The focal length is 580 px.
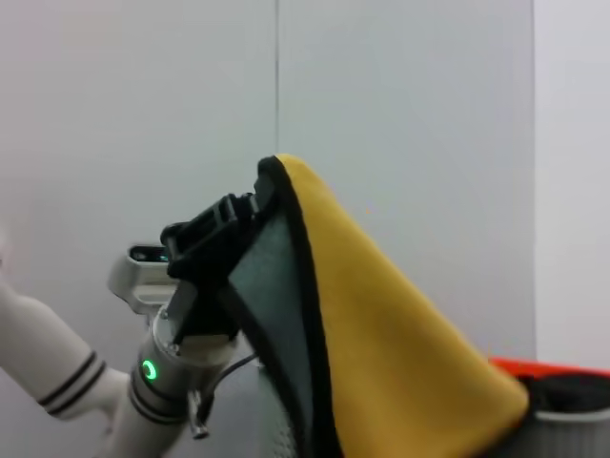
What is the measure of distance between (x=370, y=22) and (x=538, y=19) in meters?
0.27

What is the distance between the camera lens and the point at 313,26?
0.79 metres

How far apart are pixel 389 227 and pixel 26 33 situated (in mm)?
523

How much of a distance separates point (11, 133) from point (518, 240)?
70.2 cm

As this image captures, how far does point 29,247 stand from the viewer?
714 mm

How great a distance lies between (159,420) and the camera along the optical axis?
1.644ft

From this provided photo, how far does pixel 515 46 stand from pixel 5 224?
750mm

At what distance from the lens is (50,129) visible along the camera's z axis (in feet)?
2.36

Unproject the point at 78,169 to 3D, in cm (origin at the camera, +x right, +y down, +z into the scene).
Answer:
(-29.0, -7.6, 72.5)

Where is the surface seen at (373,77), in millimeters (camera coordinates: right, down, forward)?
(86, -214, 812)

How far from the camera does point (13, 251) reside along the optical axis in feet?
2.33

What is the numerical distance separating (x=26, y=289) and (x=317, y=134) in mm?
419

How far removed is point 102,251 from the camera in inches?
28.74

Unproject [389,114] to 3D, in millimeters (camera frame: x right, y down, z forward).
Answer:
(110, -163, 816)

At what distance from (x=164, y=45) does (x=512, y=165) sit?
1.706 feet

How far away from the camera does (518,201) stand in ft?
2.84

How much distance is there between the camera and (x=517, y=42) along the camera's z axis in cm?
87.8

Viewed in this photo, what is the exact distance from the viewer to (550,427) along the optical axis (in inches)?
16.13

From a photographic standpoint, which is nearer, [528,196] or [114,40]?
[114,40]
